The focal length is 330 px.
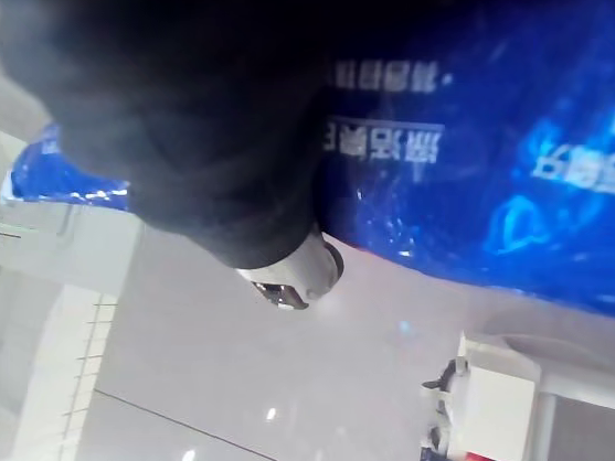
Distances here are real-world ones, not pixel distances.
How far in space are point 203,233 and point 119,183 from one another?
74 mm

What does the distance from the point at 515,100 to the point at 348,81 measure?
30 millimetres

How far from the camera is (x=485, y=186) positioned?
0.060 meters

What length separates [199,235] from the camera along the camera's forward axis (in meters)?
0.074

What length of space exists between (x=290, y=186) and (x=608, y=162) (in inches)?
2.16

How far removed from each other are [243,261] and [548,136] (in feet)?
0.222

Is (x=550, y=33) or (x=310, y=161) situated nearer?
(x=550, y=33)

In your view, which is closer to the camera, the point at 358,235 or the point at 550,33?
the point at 550,33

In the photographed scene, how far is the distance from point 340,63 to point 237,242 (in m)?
0.043

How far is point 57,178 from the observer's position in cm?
15.6

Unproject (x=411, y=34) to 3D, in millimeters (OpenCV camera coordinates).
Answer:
(19, -35, 61)

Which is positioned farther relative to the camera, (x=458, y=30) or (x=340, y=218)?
(x=340, y=218)

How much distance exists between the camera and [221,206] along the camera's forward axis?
6.6 centimetres

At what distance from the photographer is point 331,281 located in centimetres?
11.3

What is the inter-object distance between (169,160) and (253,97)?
0.018 metres

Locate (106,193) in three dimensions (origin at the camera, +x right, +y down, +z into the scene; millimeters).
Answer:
(-79, -15, 133)

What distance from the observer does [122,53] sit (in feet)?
0.149

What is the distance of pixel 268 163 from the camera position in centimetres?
6.5

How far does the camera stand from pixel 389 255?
0.078 meters

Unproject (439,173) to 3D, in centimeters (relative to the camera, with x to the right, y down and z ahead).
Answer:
(2.5, -1.1, 6.3)

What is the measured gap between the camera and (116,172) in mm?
63
